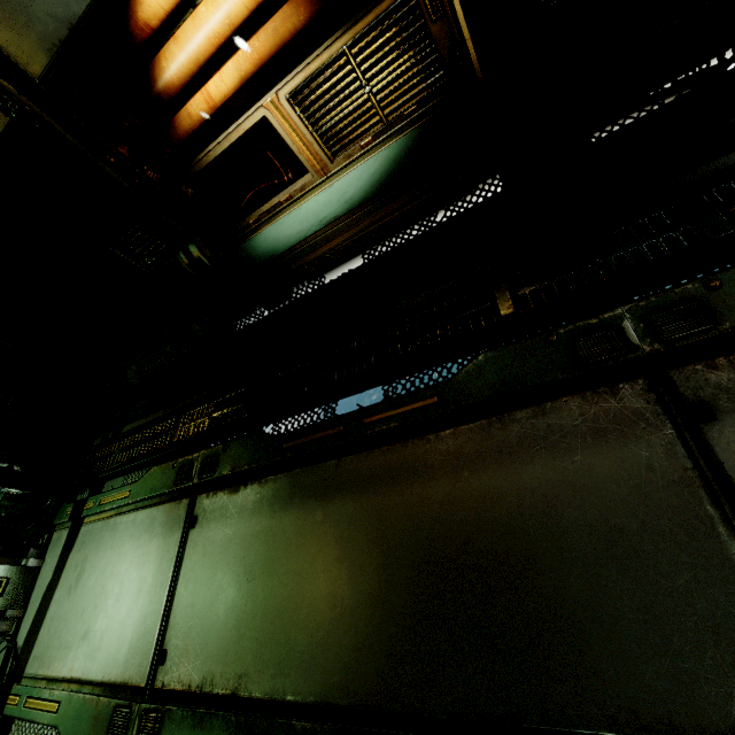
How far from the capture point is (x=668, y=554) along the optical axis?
59.1 inches

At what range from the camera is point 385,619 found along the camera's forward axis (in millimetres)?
1980

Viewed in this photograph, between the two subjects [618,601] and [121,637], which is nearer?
[618,601]

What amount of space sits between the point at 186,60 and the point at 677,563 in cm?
469

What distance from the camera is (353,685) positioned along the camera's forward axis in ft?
6.29

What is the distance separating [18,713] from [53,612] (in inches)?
30.2

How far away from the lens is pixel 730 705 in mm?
1247

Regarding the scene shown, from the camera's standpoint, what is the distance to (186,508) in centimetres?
337

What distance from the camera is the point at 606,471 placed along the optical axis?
1746 mm

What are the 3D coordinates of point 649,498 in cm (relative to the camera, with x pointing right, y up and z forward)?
(124, -58, 161)

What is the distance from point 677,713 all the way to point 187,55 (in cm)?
499

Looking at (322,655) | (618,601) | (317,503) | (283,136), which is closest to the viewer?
(618,601)

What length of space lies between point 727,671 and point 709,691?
0.10 metres

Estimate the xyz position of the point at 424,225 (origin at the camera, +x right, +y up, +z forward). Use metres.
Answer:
(0.48, 1.20, 3.11)

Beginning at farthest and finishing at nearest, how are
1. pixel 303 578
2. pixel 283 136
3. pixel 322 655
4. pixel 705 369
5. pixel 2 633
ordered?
pixel 2 633
pixel 283 136
pixel 303 578
pixel 322 655
pixel 705 369

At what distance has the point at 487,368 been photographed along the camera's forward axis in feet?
7.54

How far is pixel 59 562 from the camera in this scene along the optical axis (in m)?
4.18

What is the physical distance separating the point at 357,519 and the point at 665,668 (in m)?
1.54

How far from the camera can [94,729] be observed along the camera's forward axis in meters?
2.68

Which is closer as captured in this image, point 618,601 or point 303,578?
point 618,601

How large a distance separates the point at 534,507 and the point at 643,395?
2.51ft

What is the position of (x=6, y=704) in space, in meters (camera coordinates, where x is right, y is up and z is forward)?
(-3.35, -3.12, 3.40)

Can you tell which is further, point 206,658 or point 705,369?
point 206,658
